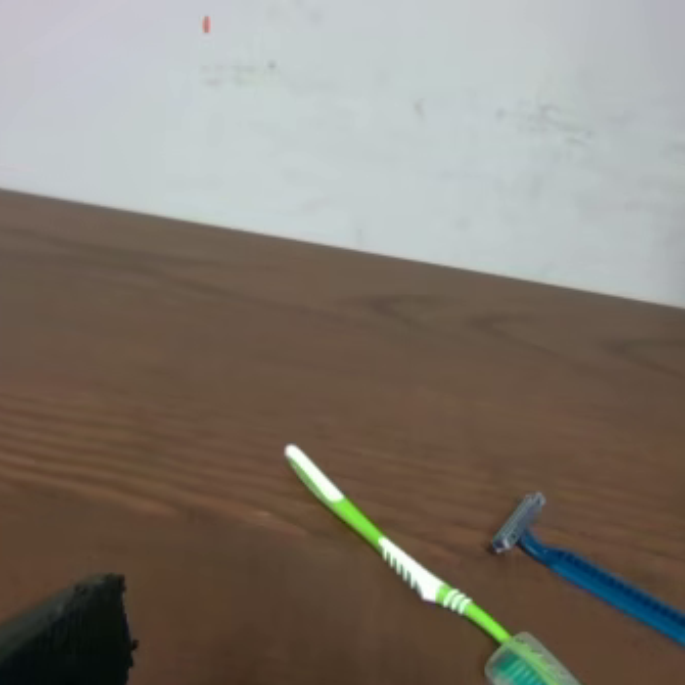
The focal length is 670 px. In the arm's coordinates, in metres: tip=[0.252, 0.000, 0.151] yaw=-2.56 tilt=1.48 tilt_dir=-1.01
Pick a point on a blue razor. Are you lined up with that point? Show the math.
Blue razor: pixel (602, 583)
Going straight down, the gripper lands: below the picture
Error right in the picture ≈ 0.116 m
Error up in the picture ≈ 0.156 m
Picture right, in the arm's axes = (cos(yaw), sin(yaw)) = (cos(-2.56), sin(-2.56)) = (-0.836, -0.549)
Picture up, in the arm's axes = (-sin(yaw), cos(yaw)) = (0.549, -0.836)
Move = error right × picture right + error up × picture up = 0.116 × (-0.836, -0.549) + 0.156 × (0.549, -0.836) = (-0.011, -0.194) m
Target = tip + move = (0.252, 0.000) + (-0.011, -0.194) = (0.241, -0.194) m
Distance to move = √((-0.011)² + (-0.194)²) = 0.194 m
Lined up (within 0.02 m)? 0.194 ≥ 0.02, so no
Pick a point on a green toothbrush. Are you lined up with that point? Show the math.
Green toothbrush: pixel (534, 681)
Going straight down, the gripper lands: below the picture
Error right in the picture ≈ 0.072 m
Error up in the picture ≈ 0.094 m
Picture right, in the arm's axes = (cos(yaw), sin(yaw)) = (cos(-2.56), sin(-2.56)) = (-0.836, -0.549)
Picture up, in the arm's axes = (-sin(yaw), cos(yaw)) = (0.549, -0.836)
Move = error right × picture right + error up × picture up = 0.072 × (-0.836, -0.549) + 0.094 × (0.549, -0.836) = (-0.009, -0.118) m
Target = tip + move = (0.252, 0.000) + (-0.009, -0.118) = (0.243, -0.118) m
Distance to move = √((-0.009)² + (-0.118)²) = 0.118 m
Lined up (within 0.02 m)? 0.118 ≥ 0.02, so no
